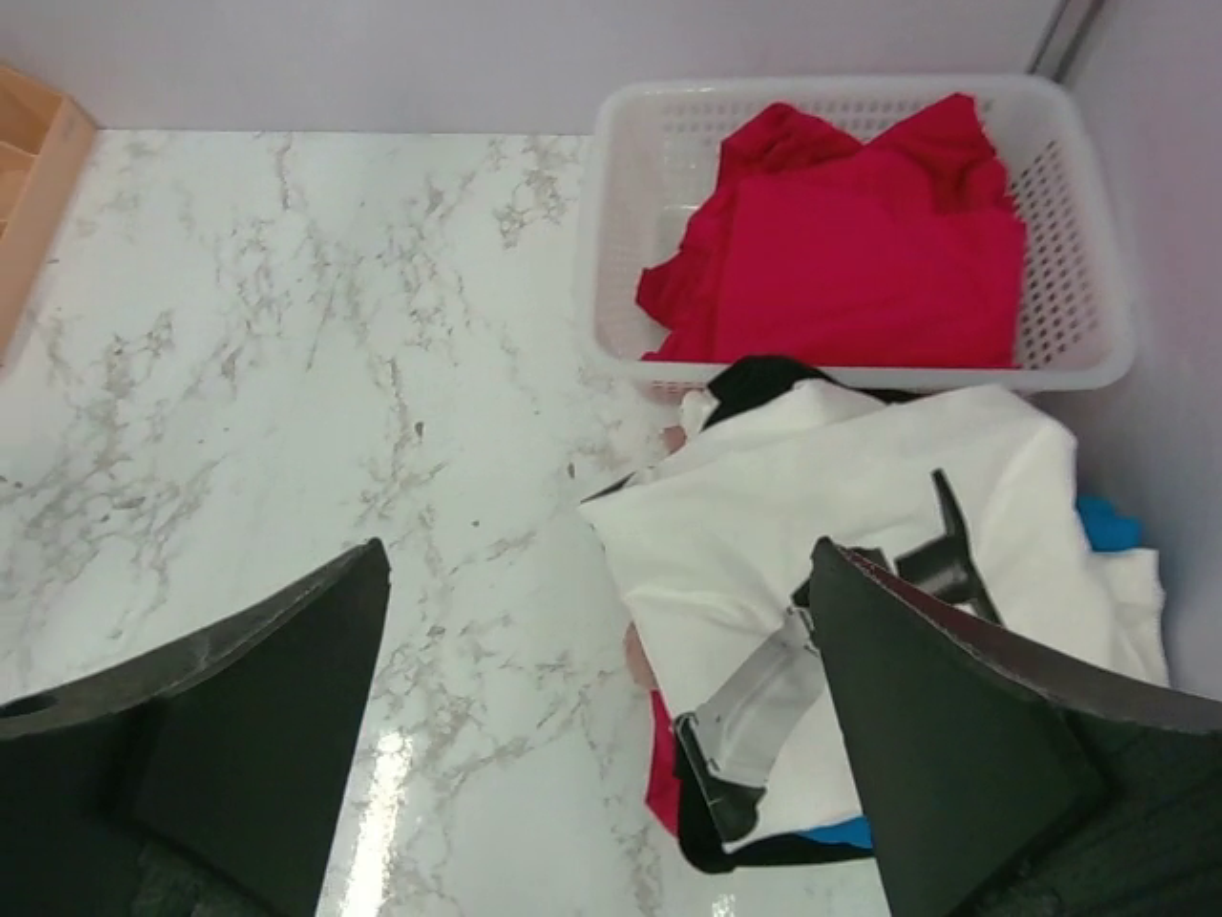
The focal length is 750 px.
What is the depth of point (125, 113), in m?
0.755
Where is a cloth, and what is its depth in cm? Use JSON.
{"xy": [837, 249], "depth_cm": 56.0}
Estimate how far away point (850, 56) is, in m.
0.600
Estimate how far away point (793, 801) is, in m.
0.340
